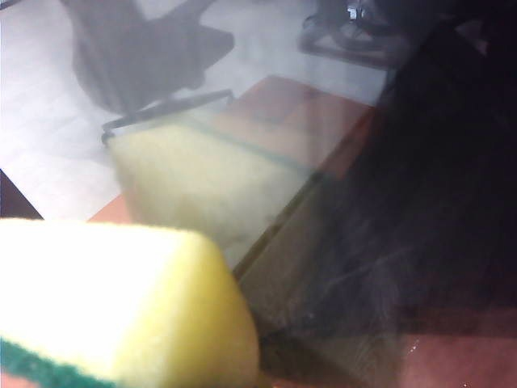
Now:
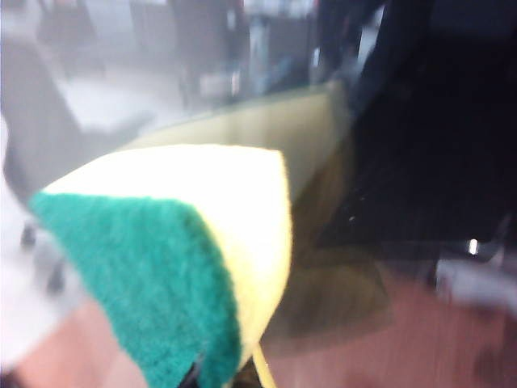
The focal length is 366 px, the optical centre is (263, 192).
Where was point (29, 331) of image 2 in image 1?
[72, 184]
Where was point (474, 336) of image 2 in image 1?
out of view
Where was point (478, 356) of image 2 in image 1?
out of view
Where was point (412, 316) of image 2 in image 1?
out of view
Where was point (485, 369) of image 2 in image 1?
out of view
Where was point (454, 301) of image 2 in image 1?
out of view
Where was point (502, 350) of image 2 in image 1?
out of view
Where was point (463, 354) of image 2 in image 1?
out of view
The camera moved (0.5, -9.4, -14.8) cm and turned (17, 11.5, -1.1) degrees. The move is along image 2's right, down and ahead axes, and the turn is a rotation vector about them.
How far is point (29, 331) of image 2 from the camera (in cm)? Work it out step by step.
In image 1: (72, 184)
Lens distortion: small
With the camera's turn undone = (72, 184) rotated by (-17, -11.5, 1.1) degrees = (-46, 297)
Parallax in x = -46 − 29 = -75 px
Pixels from centre = -46 − 263 = -309 px
Depth = (focal length × move right − pixels from centre × move ahead) / parallax = (366 × 0.5 − (-309) × (-14.8)) / (-75) = (183 − 4573.2) / (-75) = -4390.2 / (-75) = 58.5 cm
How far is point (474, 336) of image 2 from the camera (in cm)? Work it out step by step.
In image 1: out of view, so can't triangulate
Depth by eye ≈ 62.7 cm
